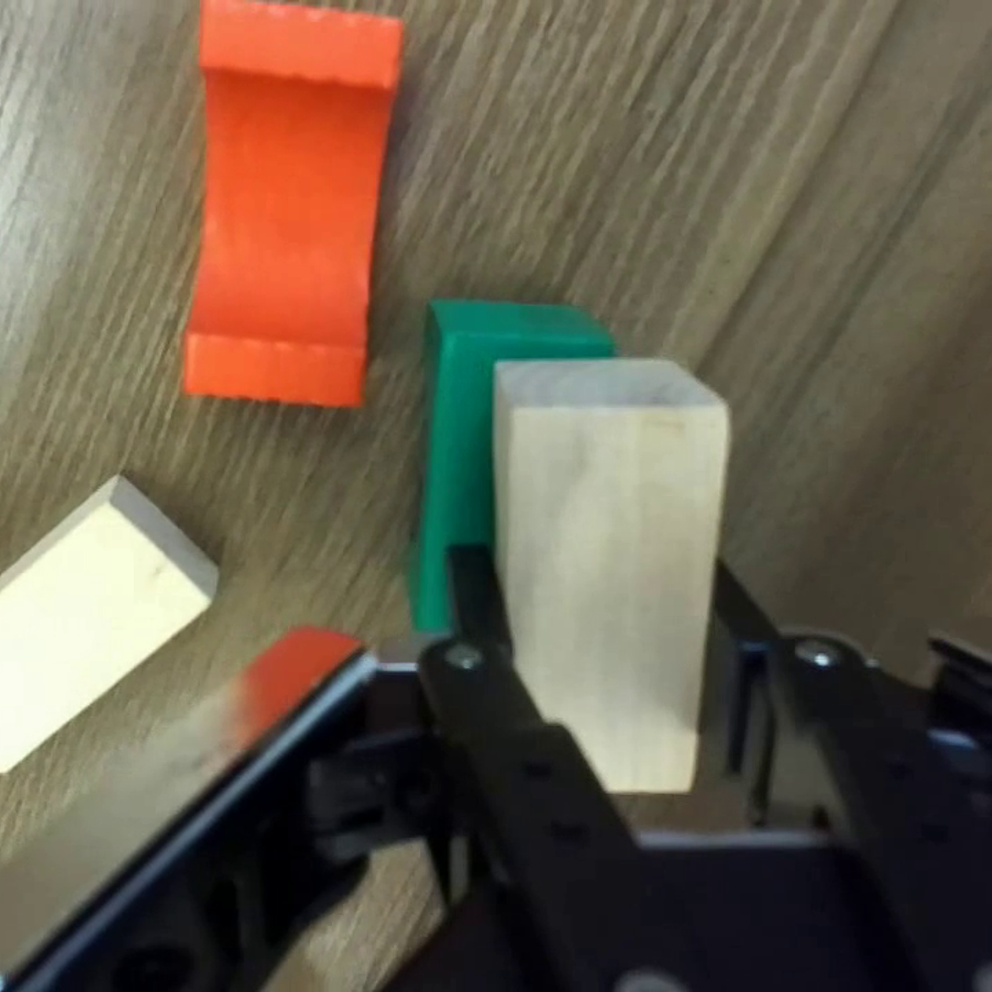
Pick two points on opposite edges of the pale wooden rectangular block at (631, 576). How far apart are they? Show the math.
Real size: about 3.2 cm
Endpoints: (499, 576), (713, 576)
Size in pixels = 713 - 499 = 214 px
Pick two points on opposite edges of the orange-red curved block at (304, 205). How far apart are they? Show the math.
Real size: about 3.0 cm
Endpoints: (204, 196), (377, 212)
Size in pixels = sqrt((377 - 204)^2 + (212 - 196)^2) = 174 px
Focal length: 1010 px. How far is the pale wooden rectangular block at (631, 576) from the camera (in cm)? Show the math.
Distance from the camera = focal length * real size / size in pixels = 1010 * 3.2 / 214 = 15.1 cm
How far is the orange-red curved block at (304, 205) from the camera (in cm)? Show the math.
Distance from the camera = focal length * real size / size in pixels = 1010 * 3.0 / 174 = 17.4 cm
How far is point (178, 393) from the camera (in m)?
0.196
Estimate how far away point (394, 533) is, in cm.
21.1
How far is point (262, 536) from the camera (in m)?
0.209
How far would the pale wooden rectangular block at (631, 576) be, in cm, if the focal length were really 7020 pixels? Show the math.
Distance from the camera = focal length * real size / size in pixels = 7020 * 3.2 / 214 = 105.0 cm
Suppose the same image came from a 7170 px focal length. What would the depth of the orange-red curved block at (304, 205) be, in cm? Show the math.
Distance from the camera = focal length * real size / size in pixels = 7170 * 3.0 / 174 = 123.6 cm
